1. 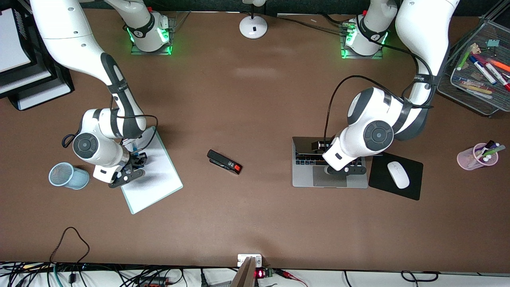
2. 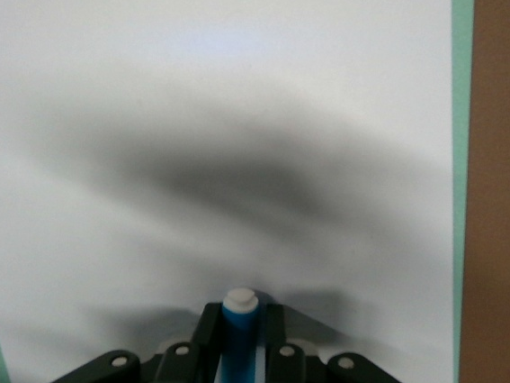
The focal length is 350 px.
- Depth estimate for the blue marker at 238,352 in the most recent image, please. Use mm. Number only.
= 153
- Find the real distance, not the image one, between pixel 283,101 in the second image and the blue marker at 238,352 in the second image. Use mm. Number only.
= 110
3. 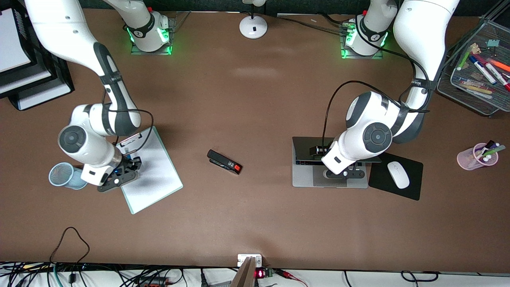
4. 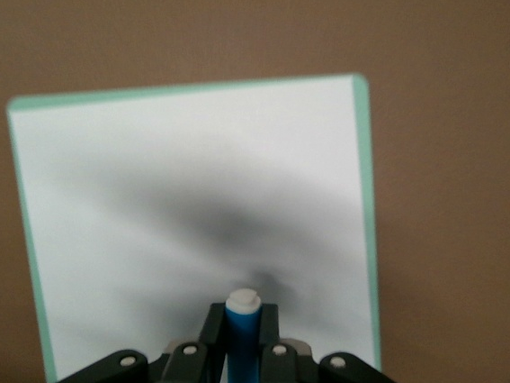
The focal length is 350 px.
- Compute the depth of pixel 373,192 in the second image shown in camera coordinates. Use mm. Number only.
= 143
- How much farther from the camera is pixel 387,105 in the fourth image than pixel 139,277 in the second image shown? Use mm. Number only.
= 63
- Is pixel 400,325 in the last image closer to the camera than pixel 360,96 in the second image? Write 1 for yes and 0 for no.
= 0
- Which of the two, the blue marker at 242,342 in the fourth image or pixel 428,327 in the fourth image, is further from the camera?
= pixel 428,327 in the fourth image
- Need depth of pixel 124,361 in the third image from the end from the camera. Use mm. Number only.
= 110
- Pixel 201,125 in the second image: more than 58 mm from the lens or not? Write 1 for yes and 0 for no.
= 1
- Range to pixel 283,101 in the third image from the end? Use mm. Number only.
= 138
